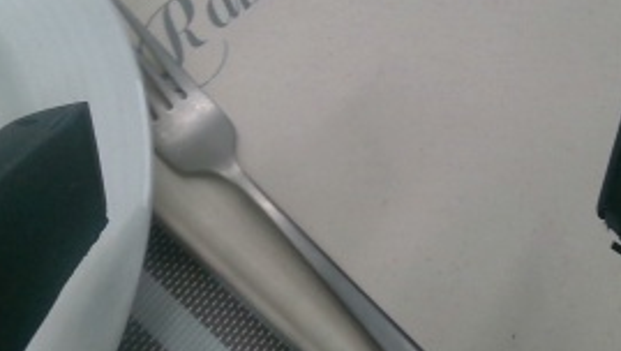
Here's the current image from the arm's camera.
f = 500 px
[INFO] point (375, 322) vs point (479, 137) nearer camera: point (375, 322)
[INFO] point (469, 349) depth (from camera) (mm): 147
[INFO] point (146, 174) depth estimate (mm): 119
[INFO] point (146, 174) distance from point (375, 322) (mm): 77
[INFO] point (393, 269) depth (mm): 152
[INFO] point (162, 326) depth (from camera) (mm): 142
